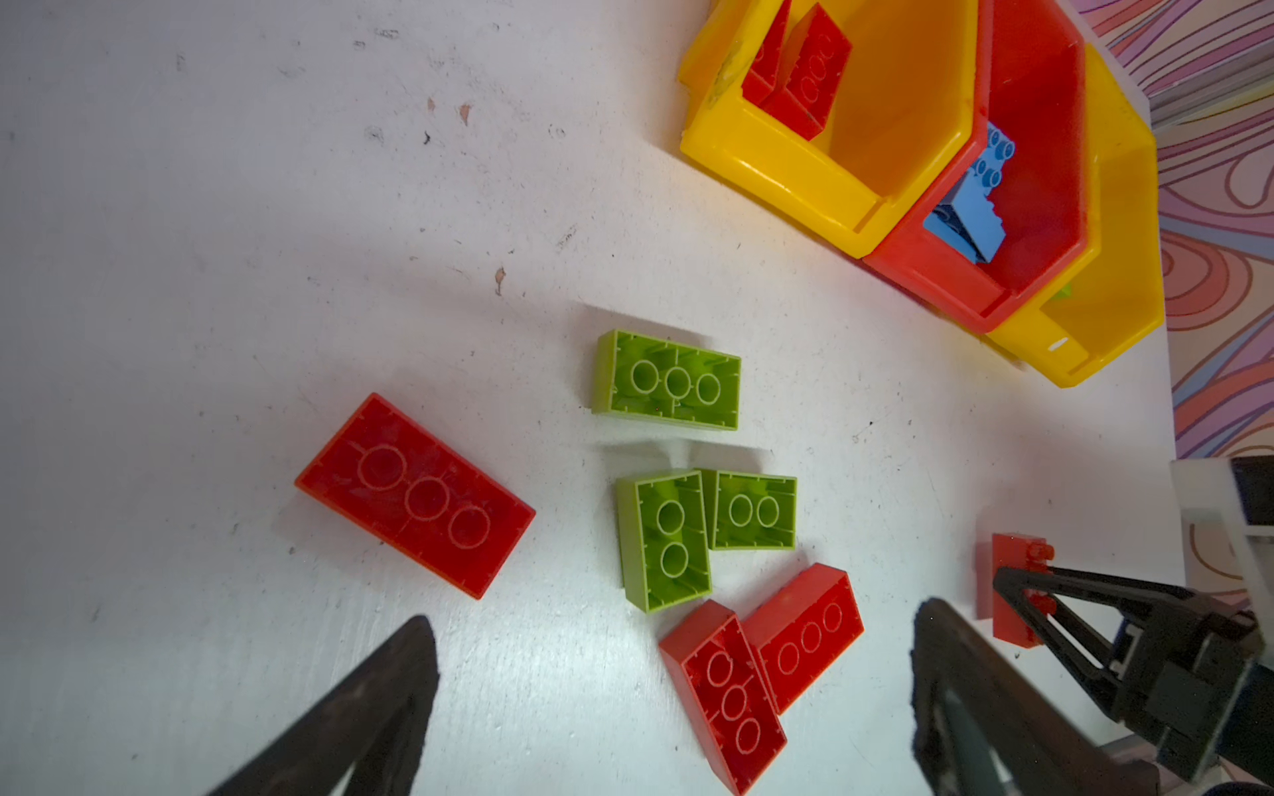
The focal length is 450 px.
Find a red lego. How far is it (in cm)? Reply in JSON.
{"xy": [387, 476], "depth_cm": 13.9}
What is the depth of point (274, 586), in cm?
14.1
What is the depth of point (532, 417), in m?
0.18
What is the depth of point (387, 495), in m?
0.14
